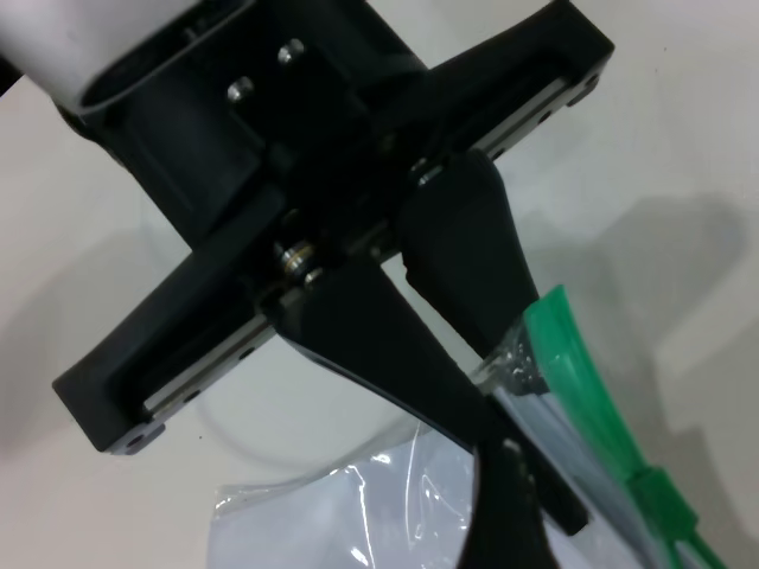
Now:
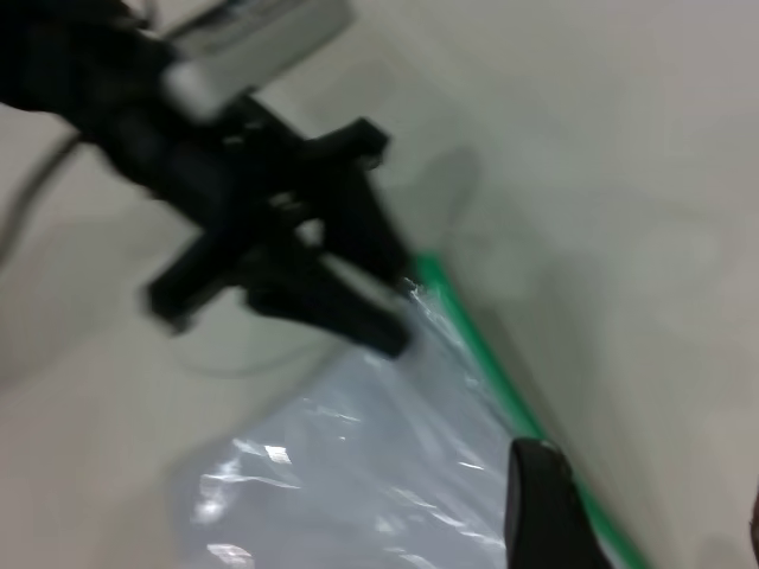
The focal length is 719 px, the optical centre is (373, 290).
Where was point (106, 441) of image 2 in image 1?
[136, 524]
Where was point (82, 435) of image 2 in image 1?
[107, 510]
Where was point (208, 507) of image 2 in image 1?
out of view
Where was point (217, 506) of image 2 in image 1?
out of view
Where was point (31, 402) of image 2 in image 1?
[49, 454]
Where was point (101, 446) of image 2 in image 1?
[129, 530]
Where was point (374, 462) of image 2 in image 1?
out of view
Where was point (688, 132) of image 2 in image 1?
out of view
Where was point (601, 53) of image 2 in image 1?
out of view
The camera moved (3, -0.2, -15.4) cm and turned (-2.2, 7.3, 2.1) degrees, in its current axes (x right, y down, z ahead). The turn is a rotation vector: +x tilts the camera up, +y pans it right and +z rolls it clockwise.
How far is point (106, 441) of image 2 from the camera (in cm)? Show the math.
Match in image 1: (136, 524)
Lens distortion: small
Corrected for the turn = (136, 524) rotated by (2.2, -7.3, -2.1) degrees = (42, 515)
Shift in y = 515 - 441 = 74 px
Pixels from centre = 515 - 290 = 225 px
Depth = (focal length × move down - pixels from centre × move ahead) / shift = (719 × (-0.2) - 225 × (-15.4)) / 74 = (-143.8 - (-3465)) / 74 = 3321.2 / 74 = 44.9 cm
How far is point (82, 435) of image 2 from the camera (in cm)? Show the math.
Match in image 1: (107, 510)
Lens distortion: small
Corrected for the turn = (107, 510) rotated by (2.2, -7.3, -2.1) degrees = (9, 503)
Shift in x = 9 - 82 = -73 px
Pixels from centre = 9 - 373 = -364 px
Depth = (focal length × move right - pixels from centre × move ahead) / shift = (719 × 3 - (-364) × (-15.4)) / (-73) = (2157 - 5605.6) / (-73) = -3448.6 / (-73) = 47.2 cm
